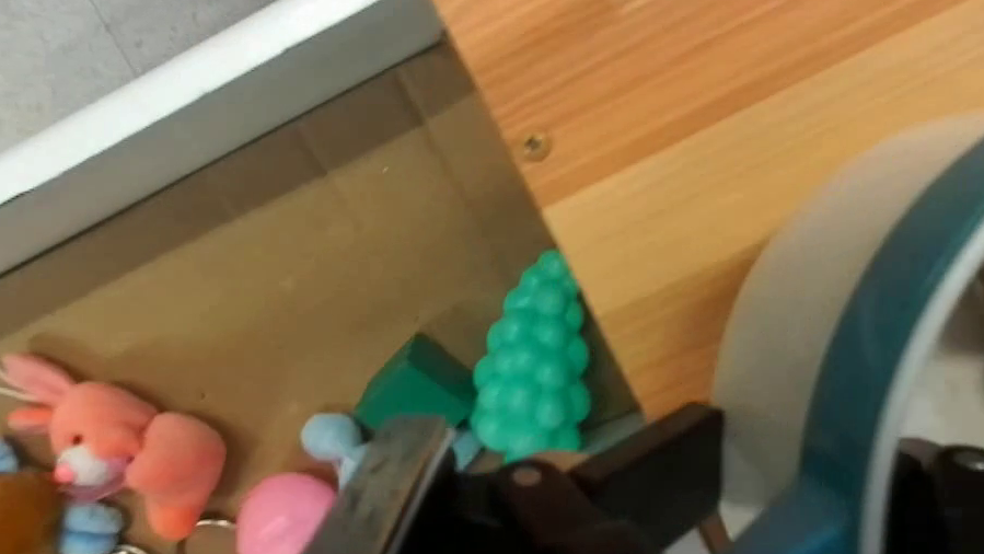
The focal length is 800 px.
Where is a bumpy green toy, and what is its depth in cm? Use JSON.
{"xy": [534, 368], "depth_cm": 28.1}
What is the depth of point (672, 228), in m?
0.202
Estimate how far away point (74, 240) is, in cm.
29.7
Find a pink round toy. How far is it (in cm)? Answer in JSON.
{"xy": [282, 527], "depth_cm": 29.5}
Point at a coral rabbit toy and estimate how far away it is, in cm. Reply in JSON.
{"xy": [141, 446], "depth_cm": 29.4}
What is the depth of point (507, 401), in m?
0.277
